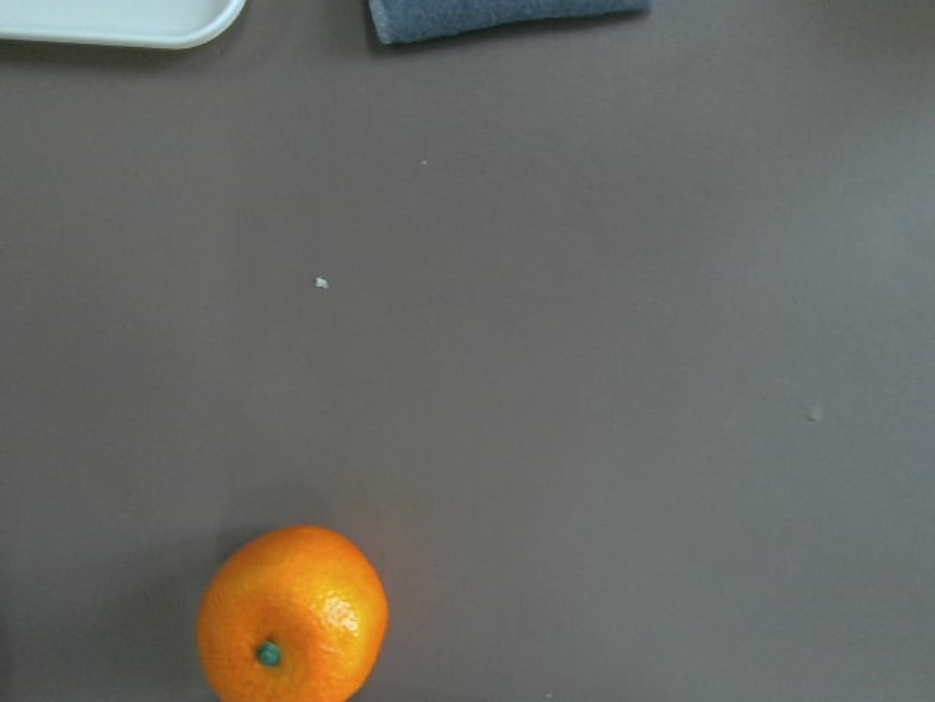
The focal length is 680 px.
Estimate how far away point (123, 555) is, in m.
0.310
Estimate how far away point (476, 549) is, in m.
0.296
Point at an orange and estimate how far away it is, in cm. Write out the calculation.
Position in the image: (294, 607)
Endpoints: (199, 613), (386, 613)
Apparent span = 386 - 199 = 187 px
True span ≈ 7.1 cm
Depth = focal length * true span / apparent span = 680 * 7.1 / 187 = 25.8 cm
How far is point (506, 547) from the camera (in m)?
0.295
